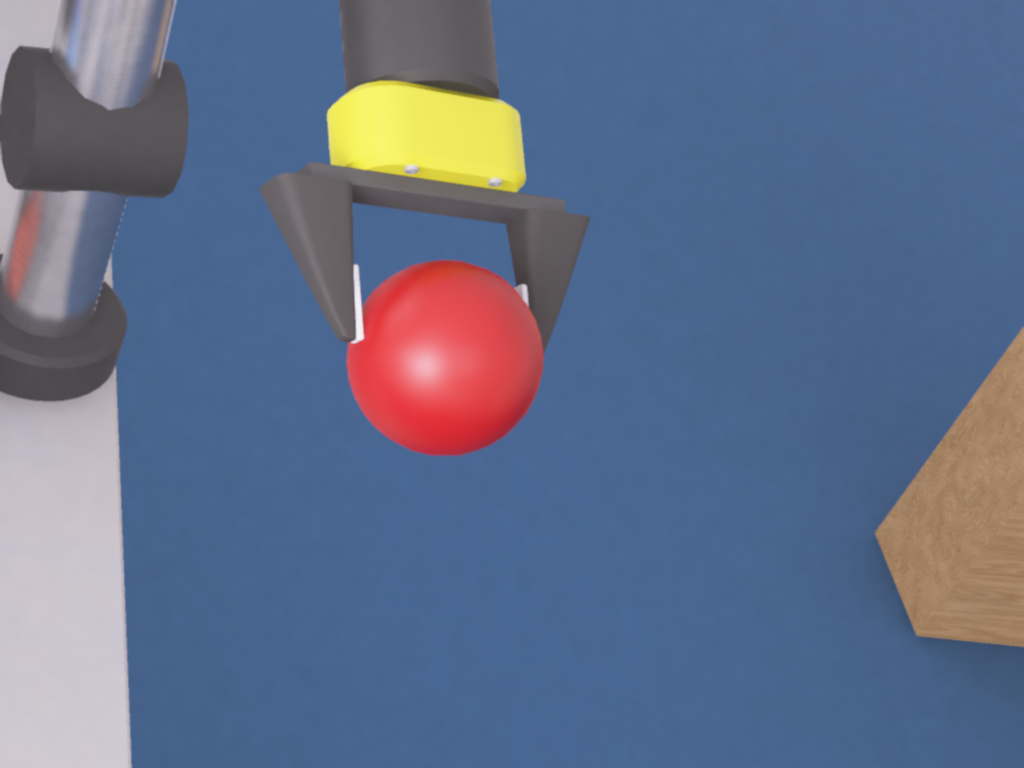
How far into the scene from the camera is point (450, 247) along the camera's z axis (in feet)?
8.54

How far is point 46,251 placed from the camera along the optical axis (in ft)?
3.37

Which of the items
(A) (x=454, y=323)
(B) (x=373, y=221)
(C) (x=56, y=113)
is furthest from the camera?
(B) (x=373, y=221)

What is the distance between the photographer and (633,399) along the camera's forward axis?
250.6 cm

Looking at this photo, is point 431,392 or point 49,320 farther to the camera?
point 49,320

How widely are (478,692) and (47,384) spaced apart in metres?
1.05

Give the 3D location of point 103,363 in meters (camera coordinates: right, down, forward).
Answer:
(-0.235, -0.012, 1.081)

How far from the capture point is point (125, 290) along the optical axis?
2299mm

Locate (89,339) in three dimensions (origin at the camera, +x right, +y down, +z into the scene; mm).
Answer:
(-242, -26, 1078)

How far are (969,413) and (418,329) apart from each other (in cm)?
181.4

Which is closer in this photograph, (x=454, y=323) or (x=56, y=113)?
(x=454, y=323)

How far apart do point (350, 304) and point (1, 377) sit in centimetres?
50.0

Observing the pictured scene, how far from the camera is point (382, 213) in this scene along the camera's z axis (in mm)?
2604

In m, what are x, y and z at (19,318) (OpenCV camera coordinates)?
(-0.278, -0.037, 1.059)

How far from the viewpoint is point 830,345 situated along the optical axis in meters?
2.77

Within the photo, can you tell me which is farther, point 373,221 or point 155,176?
point 373,221

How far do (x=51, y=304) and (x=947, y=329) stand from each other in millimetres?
2087

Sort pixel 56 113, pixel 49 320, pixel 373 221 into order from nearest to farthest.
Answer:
pixel 56 113 → pixel 49 320 → pixel 373 221

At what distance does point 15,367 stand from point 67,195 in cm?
11.4

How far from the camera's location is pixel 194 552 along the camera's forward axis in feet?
6.68

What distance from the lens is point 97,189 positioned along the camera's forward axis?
1.00 metres

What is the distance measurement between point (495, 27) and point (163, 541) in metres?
1.34

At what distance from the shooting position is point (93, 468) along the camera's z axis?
41.56 inches
